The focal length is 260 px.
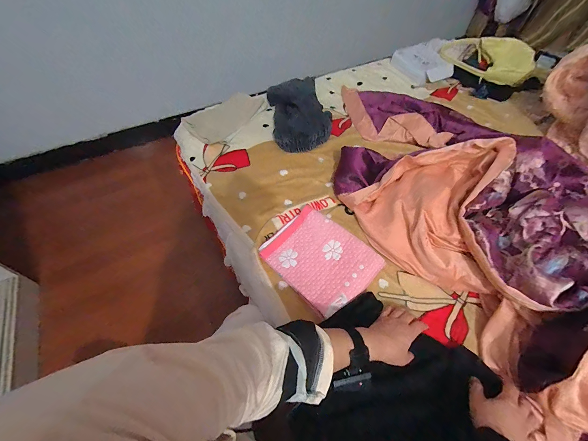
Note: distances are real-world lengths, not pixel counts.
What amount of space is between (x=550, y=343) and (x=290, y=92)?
0.99 m

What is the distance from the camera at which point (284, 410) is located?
550mm

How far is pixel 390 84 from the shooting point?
1.15 m

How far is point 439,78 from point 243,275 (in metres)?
1.20

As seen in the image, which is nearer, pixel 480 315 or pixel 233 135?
pixel 480 315

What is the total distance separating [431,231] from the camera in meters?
0.59

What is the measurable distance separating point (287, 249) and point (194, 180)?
0.45 meters

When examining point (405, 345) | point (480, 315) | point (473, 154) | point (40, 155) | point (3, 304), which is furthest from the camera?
point (40, 155)

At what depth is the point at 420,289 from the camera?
0.60 meters

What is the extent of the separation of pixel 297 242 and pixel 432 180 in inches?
14.27

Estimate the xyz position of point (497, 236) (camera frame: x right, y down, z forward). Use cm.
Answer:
(43.2, 3.5, 54.9)

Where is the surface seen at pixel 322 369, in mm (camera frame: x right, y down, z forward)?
(42, 214, 371)

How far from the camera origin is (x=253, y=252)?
2.205 ft

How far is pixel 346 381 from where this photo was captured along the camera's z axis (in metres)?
0.42

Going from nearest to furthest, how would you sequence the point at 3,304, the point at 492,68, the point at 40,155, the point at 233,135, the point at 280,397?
1. the point at 280,397
2. the point at 233,135
3. the point at 3,304
4. the point at 492,68
5. the point at 40,155

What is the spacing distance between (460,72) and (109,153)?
1.95 meters

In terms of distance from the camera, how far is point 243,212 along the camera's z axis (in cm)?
74.8

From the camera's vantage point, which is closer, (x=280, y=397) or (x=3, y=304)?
(x=280, y=397)

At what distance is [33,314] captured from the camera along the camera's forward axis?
1.09 m

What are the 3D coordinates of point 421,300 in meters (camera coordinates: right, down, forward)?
(0.287, 0.181, 0.582)

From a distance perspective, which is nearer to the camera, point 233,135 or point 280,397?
point 280,397

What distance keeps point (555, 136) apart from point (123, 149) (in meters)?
2.15

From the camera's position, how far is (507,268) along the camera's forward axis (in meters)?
0.51
